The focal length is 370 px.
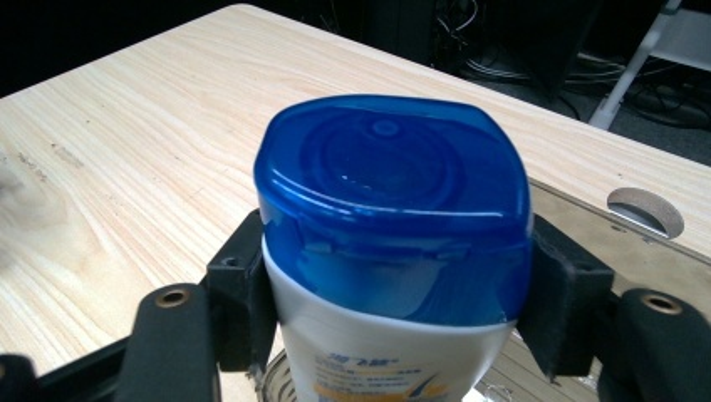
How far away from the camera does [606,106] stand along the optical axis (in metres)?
1.35

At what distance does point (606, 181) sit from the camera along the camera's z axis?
28.6 centimetres

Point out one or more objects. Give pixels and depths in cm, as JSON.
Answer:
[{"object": "bottle", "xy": [394, 243], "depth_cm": 6.2}]

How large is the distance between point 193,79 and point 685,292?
0.43m

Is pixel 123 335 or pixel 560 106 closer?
pixel 123 335

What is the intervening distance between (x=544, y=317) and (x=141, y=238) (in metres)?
0.26

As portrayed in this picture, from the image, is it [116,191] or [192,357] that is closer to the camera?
[192,357]

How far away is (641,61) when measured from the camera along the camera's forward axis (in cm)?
124.0

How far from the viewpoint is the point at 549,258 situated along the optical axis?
0.245ft

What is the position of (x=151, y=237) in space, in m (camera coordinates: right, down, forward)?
(-0.145, 0.026, 0.258)

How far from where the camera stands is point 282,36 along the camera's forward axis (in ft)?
1.48

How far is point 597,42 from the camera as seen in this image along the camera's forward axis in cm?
167.3

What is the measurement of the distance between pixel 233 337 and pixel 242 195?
0.728 feet

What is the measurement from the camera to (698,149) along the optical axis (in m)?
1.27

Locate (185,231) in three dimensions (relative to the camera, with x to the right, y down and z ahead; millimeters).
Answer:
(-122, 22, 261)

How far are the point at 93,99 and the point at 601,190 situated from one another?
479 mm

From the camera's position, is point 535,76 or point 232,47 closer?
point 232,47

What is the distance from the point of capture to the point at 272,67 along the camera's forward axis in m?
0.40
